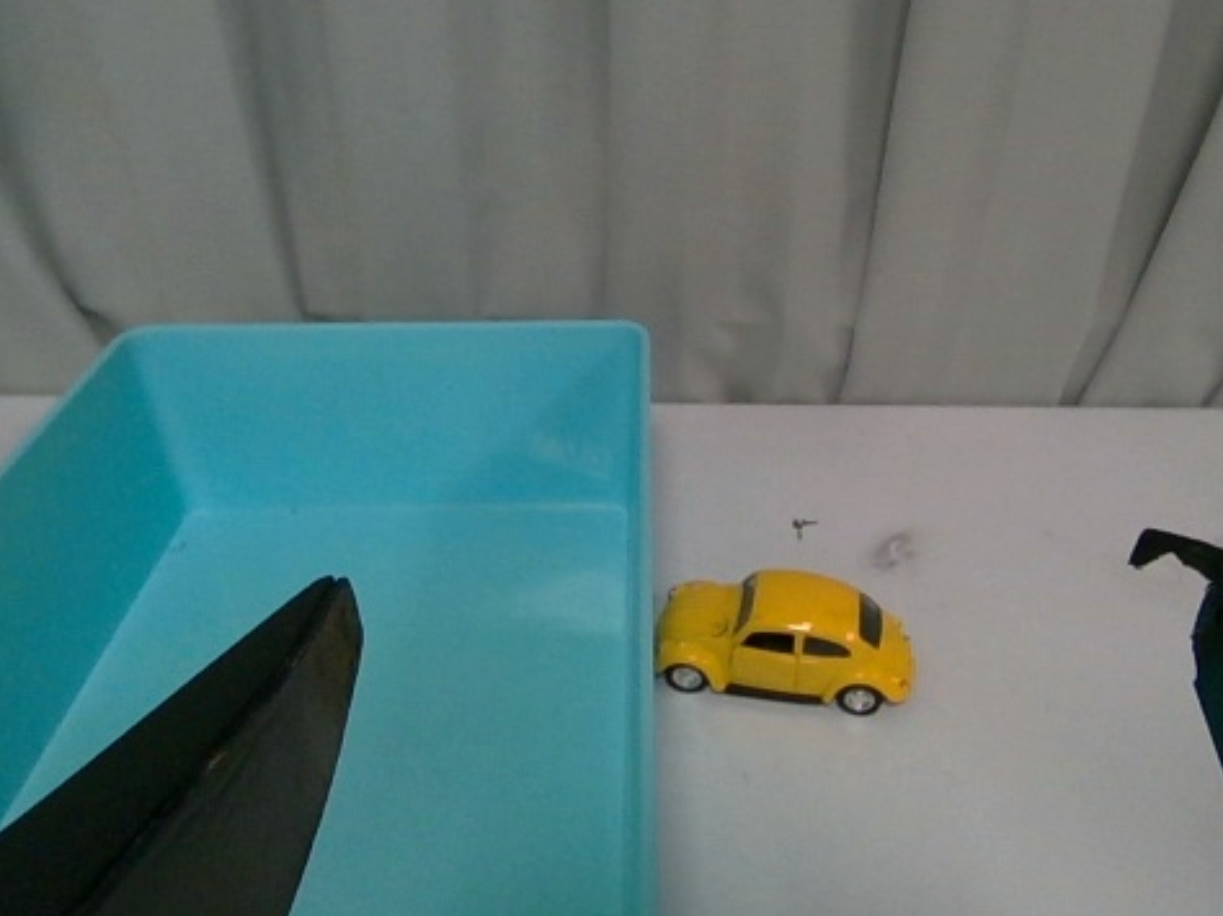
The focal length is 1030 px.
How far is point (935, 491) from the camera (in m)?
0.54
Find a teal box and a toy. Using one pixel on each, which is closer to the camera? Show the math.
Teal box: pixel (535, 845), depth: about 36.0 cm
Toy: pixel (785, 636), depth: about 40.4 cm
Comparison: 36.0 < 40.4
Answer: teal box
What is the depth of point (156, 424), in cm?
48.9
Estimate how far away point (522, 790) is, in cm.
37.9
